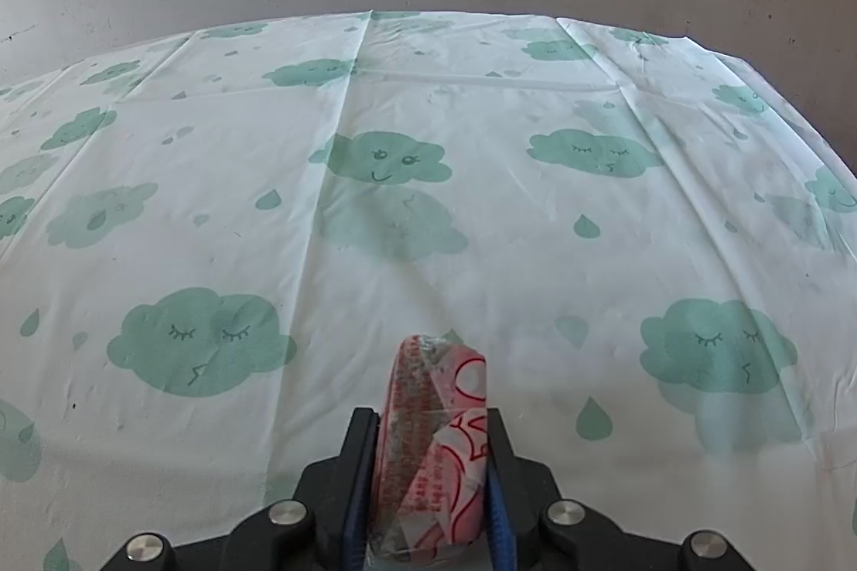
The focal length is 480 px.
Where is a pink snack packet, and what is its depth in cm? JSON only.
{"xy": [428, 480], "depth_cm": 9.0}
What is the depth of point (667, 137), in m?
0.24
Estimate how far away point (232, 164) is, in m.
0.22
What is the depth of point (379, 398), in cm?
13.8
